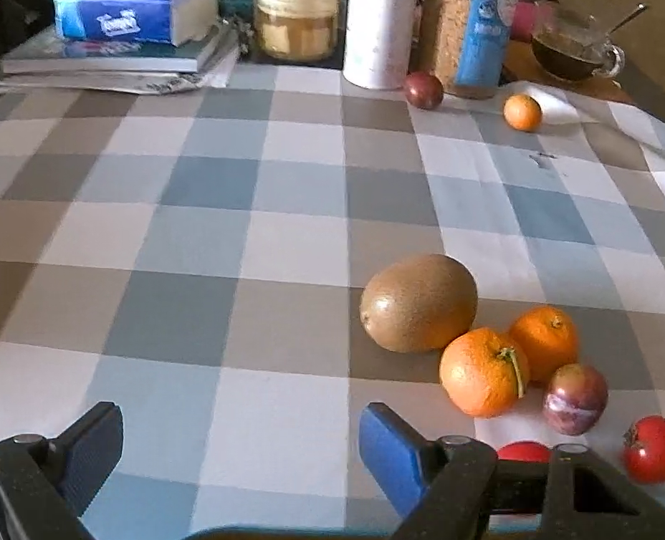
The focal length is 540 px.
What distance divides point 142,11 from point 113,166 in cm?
22.9

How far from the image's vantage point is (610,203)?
16.63 inches

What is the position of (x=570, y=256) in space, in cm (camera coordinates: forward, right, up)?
(36.0, 17.3, 1.0)

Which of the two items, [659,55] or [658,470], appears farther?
[659,55]

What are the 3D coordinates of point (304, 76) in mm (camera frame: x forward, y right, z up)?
(527, -24, 199)

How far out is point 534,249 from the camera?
1.181ft

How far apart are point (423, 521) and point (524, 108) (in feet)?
1.572

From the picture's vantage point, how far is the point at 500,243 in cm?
36.1

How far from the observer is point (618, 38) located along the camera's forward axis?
1.518m

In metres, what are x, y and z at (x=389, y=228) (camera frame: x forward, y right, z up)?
(0.357, 0.038, 0.027)

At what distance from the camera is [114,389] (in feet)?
0.799

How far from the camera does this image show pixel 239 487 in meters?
0.217

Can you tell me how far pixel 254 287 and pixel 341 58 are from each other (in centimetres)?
36.0

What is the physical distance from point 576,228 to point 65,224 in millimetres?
375

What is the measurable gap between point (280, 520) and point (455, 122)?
394mm

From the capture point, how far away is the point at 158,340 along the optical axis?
0.269 metres

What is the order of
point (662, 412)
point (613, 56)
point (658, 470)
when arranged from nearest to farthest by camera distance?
1. point (658, 470)
2. point (662, 412)
3. point (613, 56)

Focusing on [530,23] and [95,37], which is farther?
[530,23]

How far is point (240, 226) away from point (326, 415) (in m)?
0.146

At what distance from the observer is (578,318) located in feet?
1.039

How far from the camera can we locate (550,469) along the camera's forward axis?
8.8 centimetres

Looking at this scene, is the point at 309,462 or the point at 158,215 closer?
the point at 309,462

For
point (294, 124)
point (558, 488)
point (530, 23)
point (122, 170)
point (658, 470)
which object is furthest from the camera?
point (530, 23)
